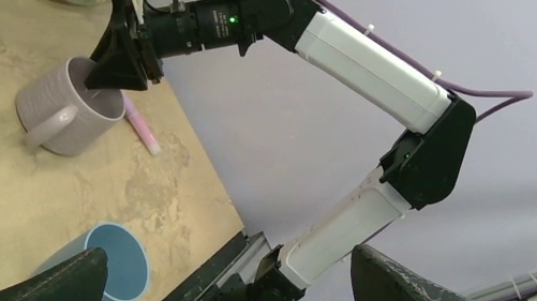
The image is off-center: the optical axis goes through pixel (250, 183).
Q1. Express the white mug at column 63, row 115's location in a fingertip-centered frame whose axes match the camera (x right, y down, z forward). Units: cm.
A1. (-20.2, -10.2, 31.7)

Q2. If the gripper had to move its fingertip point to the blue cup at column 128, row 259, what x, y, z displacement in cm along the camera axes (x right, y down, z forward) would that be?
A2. (-11.5, 5.2, 27.0)

